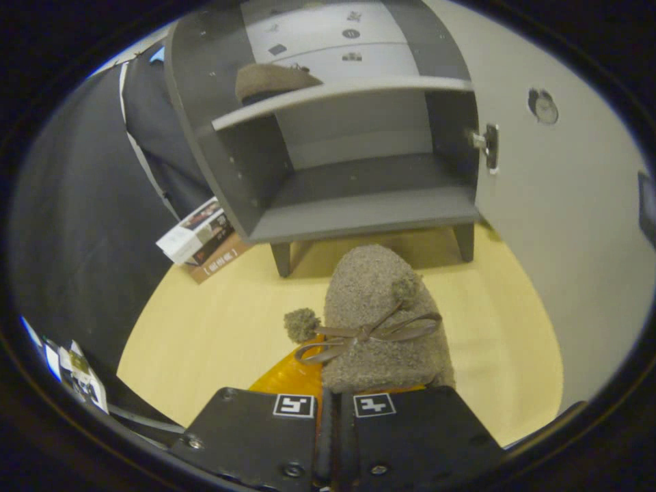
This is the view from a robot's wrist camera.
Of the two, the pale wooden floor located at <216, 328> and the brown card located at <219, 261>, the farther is the brown card.
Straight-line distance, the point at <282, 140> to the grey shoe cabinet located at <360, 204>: one hundred sixty-two millimetres.
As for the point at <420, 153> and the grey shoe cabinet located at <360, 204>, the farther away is the point at <420, 153>.
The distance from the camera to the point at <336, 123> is two hundred twenty-seven millimetres.
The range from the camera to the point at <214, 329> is one hundred sixty millimetres.
